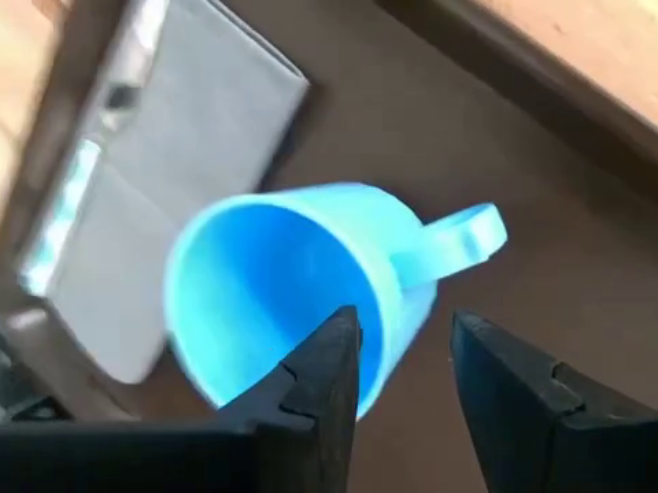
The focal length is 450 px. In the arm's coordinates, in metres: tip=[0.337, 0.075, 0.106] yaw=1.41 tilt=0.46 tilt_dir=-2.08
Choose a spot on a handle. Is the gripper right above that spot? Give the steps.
Handle: pixel (462, 234)
Where the gripper would land: (449, 285)
Error right in the image ≈ 0.004 m
Error up in the image ≈ 0.016 m
Image right, in the arm's axes = (cos(yaw), sin(yaw)) = (cos(1.41), sin(1.41)) = (0.160, 0.987)
Image up, in the arm's axes = (-sin(yaw), cos(yaw)) = (-0.987, 0.160)
Move = error right · image right + error up · image up = 0.004 · (0.160, 0.987) + 0.016 · (-0.987, 0.160) = (-0.015, 0.007) m
New position = tip + move = (0.337, 0.075) + (-0.015, 0.007) = (0.322, 0.082) m
Length of the move = √((-0.015)² + 0.007²) = 0.017 m
Lined up (within 0.02 m)? 0.017 < 0.02, so yes
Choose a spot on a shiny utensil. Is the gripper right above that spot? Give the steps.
Shiny utensil: pixel (73, 206)
Where the gripper would land: (449, 285)
Error right in the image ≈ -0.261 m
Error up in the image ≈ 0.006 m
Image right, in the arm's axes = (cos(yaw), sin(yaw)) = (cos(1.41), sin(1.41)) = (0.160, 0.987)
Image up, in the arm's axes = (-sin(yaw), cos(yaw)) = (-0.987, 0.160)
Move = error right · image right + error up · image up = -0.261 · (0.160, 0.987) + 0.006 · (-0.987, 0.160) = (-0.048, -0.257) m
New position = tip + move = (0.337, 0.075) + (-0.048, -0.257) = (0.289, -0.182) m
Length of the move = √((-0.048)² + (-0.257)²) = 0.261 m
Lined up (within 0.02 m)? 0.261 ≥ 0.02, so no
